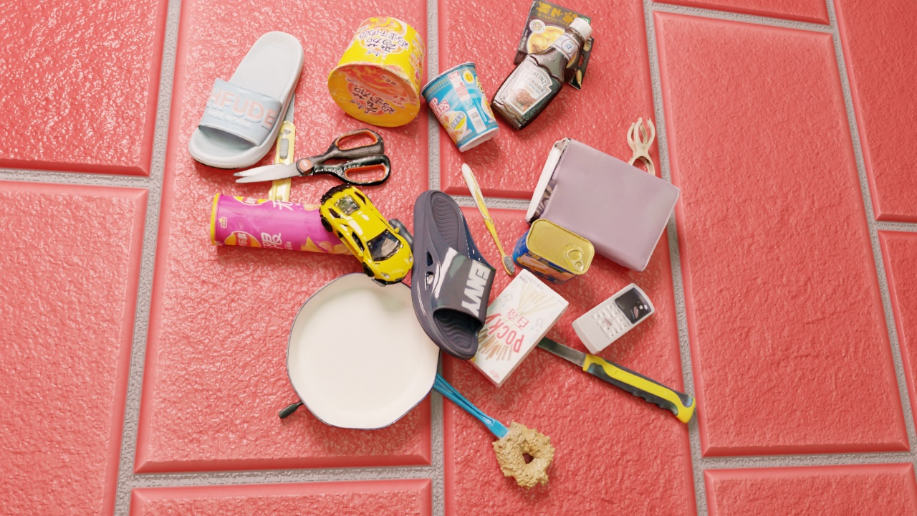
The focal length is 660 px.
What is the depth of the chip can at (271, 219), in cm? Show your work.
Opposite edges: (210, 241), (351, 252)
True span parallel to the image plane ≈ 19.7 cm
Span in the image = √((351 - 210)² + (252 - 241)²) = 141 px
Distance from the camera = focal length × true span / span in the image = 660 × 19.7 / 141 = 92.2 cm
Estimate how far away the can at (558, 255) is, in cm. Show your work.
Opposite edges: (519, 238), (587, 270)
True span parallel to the image plane ≈ 11.2 cm
Span in the image = √((587 - 519)² + (270 - 238)²) = 75 px
Distance from the camera = focal length × true span / span in the image = 660 × 11.2 / 75 = 98.6 cm
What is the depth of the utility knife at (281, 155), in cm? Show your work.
Opposite edges: (293, 97), (278, 200)
True span parallel to the image plane ≈ 15.5 cm
Span in the image = √((293 - 278)² + (200 - 97)²) = 104 px
Distance from the camera = focal length × true span / span in the image = 660 × 15.5 / 104 = 98.4 cm
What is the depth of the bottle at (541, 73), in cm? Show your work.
Opposite edges: (588, 20), (504, 120)
True span parallel to the image plane ≈ 20.7 cm
Span in the image = √((588 - 504)² + (120 - 20)²) = 131 px
Distance from the camera = focal length × true span / span in the image = 660 × 20.7 / 131 = 104.3 cm
